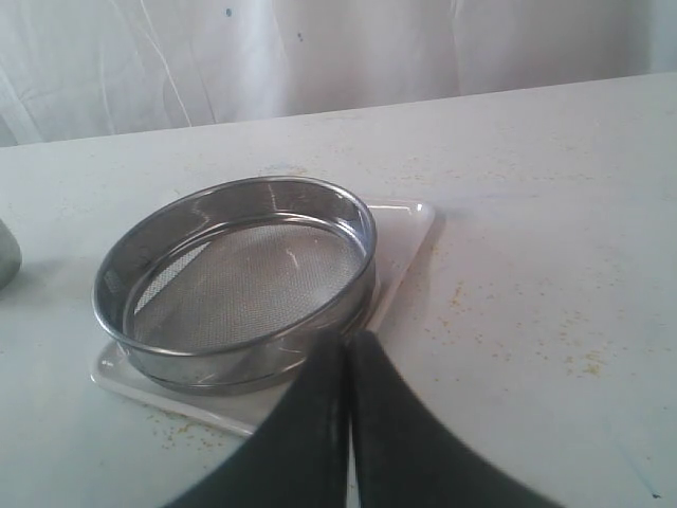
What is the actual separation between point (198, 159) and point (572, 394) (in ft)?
1.74

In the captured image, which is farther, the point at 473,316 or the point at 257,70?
the point at 257,70

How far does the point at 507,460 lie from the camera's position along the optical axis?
0.27 meters

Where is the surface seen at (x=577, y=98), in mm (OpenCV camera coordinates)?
(279, -155, 612)

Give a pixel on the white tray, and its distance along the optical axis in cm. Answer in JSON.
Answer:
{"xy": [407, 228], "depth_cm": 45.6}

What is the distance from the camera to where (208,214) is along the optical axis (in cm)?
46.9

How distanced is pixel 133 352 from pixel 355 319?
0.14 meters

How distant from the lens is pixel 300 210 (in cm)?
46.6

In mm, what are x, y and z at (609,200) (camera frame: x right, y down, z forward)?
(227, -26, 438)

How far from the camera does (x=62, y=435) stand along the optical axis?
1.115 ft

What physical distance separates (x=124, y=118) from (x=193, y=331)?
63.1 cm

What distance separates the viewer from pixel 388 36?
28.56 inches

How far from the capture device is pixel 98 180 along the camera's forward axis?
0.68m

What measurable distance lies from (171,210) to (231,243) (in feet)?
0.20

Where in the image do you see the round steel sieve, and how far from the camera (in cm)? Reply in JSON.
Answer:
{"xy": [238, 277], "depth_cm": 43.8}

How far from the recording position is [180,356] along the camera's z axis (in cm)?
30.4

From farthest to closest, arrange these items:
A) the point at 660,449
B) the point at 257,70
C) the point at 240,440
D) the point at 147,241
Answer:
the point at 257,70
the point at 147,241
the point at 240,440
the point at 660,449

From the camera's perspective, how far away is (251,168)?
625mm

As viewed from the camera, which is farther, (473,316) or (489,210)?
(489,210)
